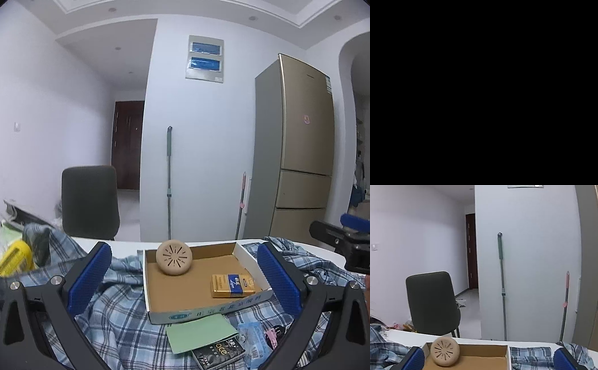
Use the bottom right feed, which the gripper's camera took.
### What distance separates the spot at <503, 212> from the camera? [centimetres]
131.6

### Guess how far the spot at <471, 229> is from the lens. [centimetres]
418.8

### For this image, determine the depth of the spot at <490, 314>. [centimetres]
149.7

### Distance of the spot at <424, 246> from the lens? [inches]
101.7

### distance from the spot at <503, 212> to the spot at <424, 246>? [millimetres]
1768

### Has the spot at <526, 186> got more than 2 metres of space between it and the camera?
No

